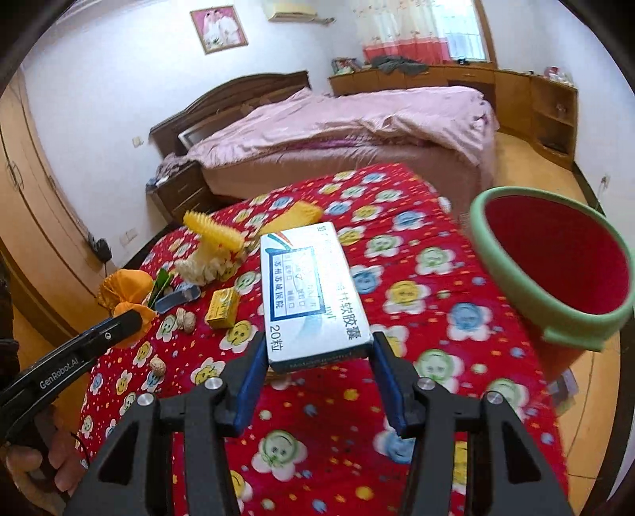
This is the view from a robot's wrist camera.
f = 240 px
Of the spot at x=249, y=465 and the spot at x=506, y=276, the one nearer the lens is the spot at x=249, y=465.
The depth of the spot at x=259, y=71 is 194.8 cm.
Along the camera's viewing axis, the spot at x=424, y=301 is 19.3 cm out.
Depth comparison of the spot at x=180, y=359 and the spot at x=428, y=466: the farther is the spot at x=180, y=359.
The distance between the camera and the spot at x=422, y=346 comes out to 16.5 cm.
